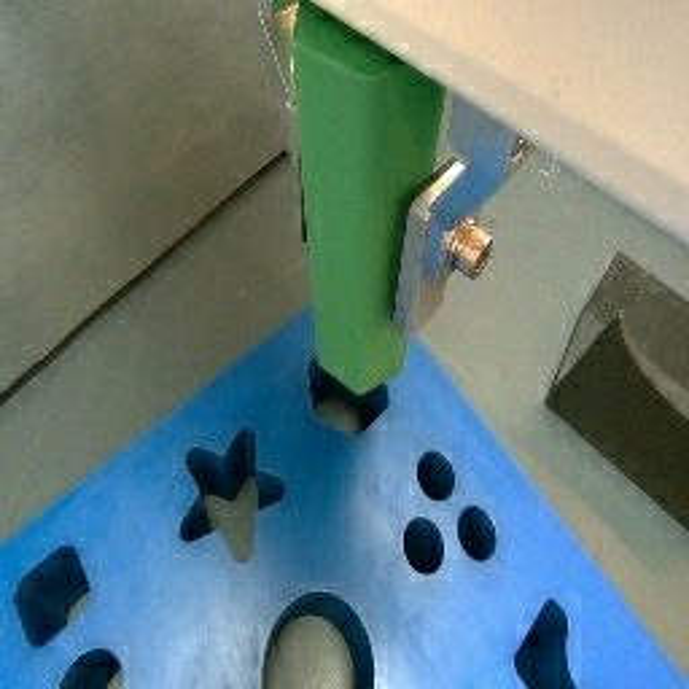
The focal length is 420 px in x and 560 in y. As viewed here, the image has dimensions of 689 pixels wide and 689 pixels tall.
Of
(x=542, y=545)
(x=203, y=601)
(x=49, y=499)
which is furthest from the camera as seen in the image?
(x=49, y=499)

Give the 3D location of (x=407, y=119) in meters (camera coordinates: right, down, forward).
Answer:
(0.017, -0.042, 0.103)

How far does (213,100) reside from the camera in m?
0.305

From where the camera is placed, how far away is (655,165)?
6.1cm

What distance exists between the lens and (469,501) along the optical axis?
198 mm

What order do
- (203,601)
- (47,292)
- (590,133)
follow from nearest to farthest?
(590,133)
(203,601)
(47,292)

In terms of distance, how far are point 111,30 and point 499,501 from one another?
302 mm

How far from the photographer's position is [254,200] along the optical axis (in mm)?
331

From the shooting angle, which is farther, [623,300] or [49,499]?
[623,300]

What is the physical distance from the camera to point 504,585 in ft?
0.601

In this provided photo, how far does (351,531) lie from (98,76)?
0.250m

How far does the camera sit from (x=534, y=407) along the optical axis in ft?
0.933

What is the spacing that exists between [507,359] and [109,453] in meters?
0.260

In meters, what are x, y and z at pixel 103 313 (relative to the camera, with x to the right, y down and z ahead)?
(-0.151, -0.016, 0.271)

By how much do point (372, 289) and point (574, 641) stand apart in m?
0.147

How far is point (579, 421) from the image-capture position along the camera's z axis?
10.82 inches

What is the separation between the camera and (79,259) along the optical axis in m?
0.256

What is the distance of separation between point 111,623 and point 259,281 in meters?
0.183

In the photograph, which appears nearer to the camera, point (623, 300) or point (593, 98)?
point (593, 98)

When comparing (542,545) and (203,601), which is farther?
(542,545)

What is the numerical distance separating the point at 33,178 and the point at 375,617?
25.3 centimetres

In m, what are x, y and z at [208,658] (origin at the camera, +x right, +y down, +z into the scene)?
(-0.048, 0.088, 0.158)

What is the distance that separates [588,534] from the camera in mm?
252
